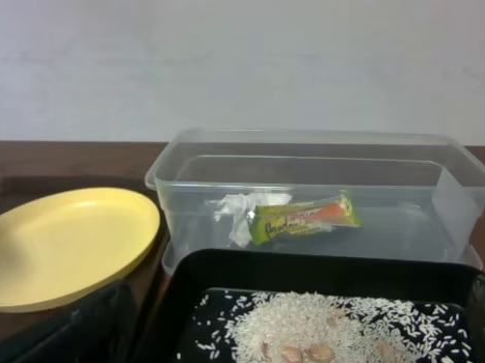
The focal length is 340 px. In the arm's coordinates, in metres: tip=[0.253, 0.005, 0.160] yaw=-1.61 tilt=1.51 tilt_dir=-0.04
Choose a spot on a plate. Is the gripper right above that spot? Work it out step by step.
Plate: at (72, 240)
Spot straight below the gripper: below the picture
Gap right in the picture ≈ -0.245 m
Gap up in the picture ≈ 0.227 m
Picture right, in the arm's axes = (cos(yaw), sin(yaw)) = (cos(-1.61), sin(-1.61)) = (-0.039, -0.999)
Picture up, in the arm's axes = (-sin(yaw), cos(yaw)) = (0.999, -0.039)
Move = gap right * picture right + gap up * picture up = -0.245 * (-0.039, -0.999) + 0.227 * (0.999, -0.039) = (0.236, 0.236) m
Target = tip + move = (0.253, 0.005) + (0.236, 0.236) = (0.489, 0.241) m
Distance to move = sqrt(0.236^2 + 0.236^2) = 0.334 m
Lined up (within 0.02 m)? 0.334 >= 0.02, so no
